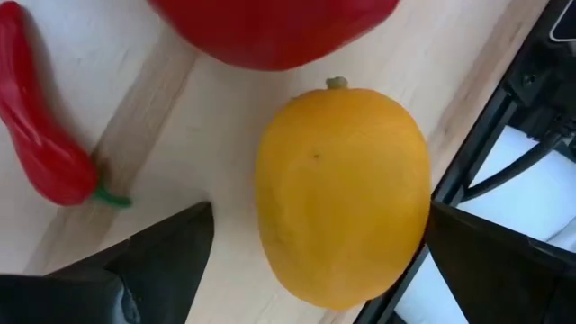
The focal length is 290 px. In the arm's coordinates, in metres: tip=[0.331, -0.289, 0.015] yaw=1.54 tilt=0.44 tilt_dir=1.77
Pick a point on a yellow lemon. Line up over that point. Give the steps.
Yellow lemon: pixel (342, 193)
Where the gripper would land: (317, 216)
Offset right in the picture: about -0.011 m, after correcting for the viewing angle (in raw pixels, the point is right of the landing spot)
Offset up in the picture: about 0.021 m
Picture right, in the arm's axes = (cos(yaw), sin(yaw)) = (cos(1.54), sin(1.54)) = (0.031, 1.000)
Picture up, in the arm's axes = (-sin(yaw), cos(yaw)) = (-1.000, 0.031)
Move = offset right * picture right + offset up * picture up = -0.011 * (0.031, 1.000) + 0.021 * (-1.000, 0.031) = (-0.021, -0.010) m
New position = tip + move = (0.331, -0.289) + (-0.021, -0.010) = (0.310, -0.299) m
Length of the move = sqrt((-0.021)^2 + (-0.010)^2) = 0.023 m
Lined up to begin with (within 0.02 m)? 0.023 >= 0.02, so no
